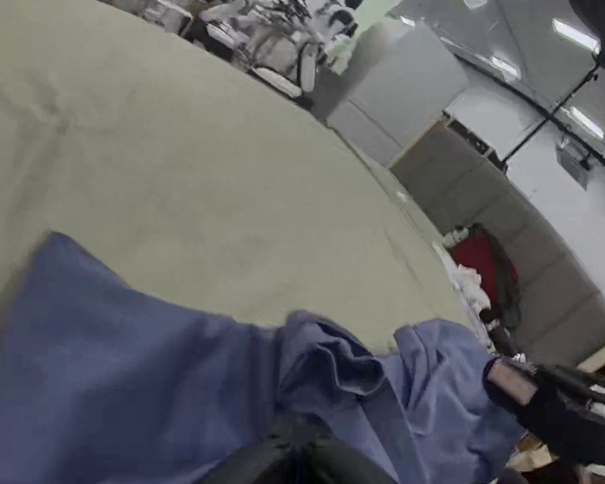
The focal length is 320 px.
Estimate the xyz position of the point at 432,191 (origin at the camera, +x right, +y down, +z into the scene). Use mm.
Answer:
(530, -219, 1233)

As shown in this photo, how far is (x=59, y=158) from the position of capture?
0.597 feet

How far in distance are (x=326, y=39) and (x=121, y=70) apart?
2752 mm

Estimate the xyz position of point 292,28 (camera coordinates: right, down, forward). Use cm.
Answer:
(-10.4, -242.1, 309.6)

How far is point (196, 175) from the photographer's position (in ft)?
0.945

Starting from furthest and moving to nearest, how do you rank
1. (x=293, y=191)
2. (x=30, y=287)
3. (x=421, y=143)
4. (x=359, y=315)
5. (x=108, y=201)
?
(x=421, y=143)
(x=293, y=191)
(x=359, y=315)
(x=108, y=201)
(x=30, y=287)

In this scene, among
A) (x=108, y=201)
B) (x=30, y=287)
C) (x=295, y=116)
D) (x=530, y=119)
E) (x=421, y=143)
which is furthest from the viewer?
(x=530, y=119)

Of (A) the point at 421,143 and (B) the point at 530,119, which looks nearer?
(A) the point at 421,143

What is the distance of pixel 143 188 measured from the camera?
0.730 ft

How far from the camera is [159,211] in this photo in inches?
8.59

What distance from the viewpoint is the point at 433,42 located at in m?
2.741

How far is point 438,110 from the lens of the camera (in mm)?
3300

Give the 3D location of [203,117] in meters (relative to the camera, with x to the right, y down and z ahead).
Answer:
(-0.136, -0.178, 0.413)

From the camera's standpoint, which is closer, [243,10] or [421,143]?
[421,143]

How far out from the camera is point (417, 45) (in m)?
2.761

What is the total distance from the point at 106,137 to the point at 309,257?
226 millimetres

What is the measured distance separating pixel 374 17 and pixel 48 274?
13.344 ft

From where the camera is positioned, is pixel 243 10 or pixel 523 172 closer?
pixel 243 10

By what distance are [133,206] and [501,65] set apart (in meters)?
9.764

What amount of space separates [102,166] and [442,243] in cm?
102.4

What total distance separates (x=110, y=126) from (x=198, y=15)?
11.828ft

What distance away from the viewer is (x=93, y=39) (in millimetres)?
381

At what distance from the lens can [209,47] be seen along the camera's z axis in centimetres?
295.6
